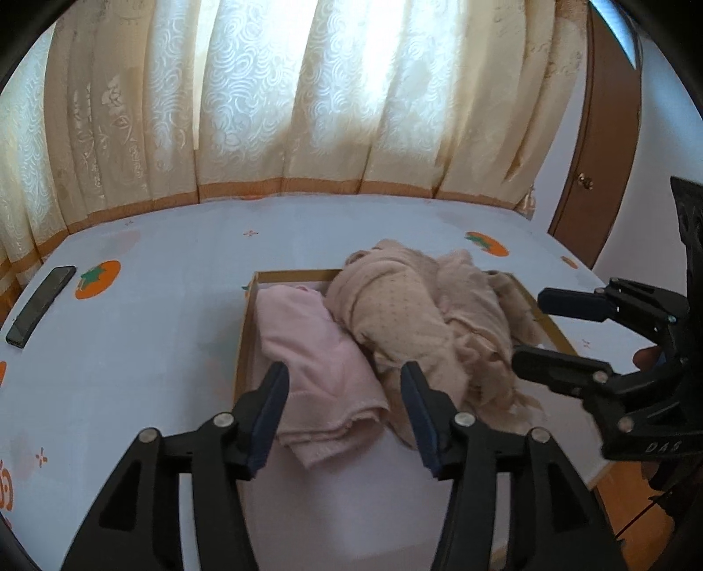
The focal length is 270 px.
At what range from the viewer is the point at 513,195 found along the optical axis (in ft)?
1.80

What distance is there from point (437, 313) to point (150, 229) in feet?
1.29

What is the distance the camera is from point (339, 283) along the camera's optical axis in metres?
0.17

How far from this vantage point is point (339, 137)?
37.7 cm

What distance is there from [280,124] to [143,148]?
0.23 meters

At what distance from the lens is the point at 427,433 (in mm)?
74

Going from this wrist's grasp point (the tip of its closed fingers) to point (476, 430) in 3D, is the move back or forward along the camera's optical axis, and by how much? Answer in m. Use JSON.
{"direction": "back", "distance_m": 0.064}

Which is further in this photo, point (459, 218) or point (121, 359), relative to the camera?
point (459, 218)

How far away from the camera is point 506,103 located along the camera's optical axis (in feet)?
1.14

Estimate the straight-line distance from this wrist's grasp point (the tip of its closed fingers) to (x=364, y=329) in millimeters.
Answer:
24

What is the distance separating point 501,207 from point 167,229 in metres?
0.72

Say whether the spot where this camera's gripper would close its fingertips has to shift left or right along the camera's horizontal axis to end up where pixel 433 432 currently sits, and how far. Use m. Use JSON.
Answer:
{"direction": "right", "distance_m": 0.027}

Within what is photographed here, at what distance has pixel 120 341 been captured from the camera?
16.4 cm

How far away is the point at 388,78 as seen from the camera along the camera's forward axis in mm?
313

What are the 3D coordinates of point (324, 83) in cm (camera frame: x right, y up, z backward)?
(-2.7, 31.9, -30.0)

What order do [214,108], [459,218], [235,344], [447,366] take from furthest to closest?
[459,218]
[214,108]
[235,344]
[447,366]

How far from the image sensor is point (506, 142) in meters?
0.42

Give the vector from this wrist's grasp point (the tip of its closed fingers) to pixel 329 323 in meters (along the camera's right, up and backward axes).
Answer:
(-0.008, 0.020, -0.037)

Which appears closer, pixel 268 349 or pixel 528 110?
pixel 268 349

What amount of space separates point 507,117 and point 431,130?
18.4 cm

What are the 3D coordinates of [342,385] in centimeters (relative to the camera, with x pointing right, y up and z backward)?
(0.0, -4.4, -13.3)

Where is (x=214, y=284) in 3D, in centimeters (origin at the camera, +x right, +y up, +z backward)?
(-12.1, 1.4, -23.3)

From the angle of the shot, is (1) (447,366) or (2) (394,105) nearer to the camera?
(1) (447,366)

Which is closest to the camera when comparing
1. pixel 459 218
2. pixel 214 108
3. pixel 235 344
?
pixel 235 344

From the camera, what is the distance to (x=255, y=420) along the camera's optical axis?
74mm

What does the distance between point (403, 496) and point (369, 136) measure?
468 millimetres

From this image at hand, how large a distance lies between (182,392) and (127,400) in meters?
0.04
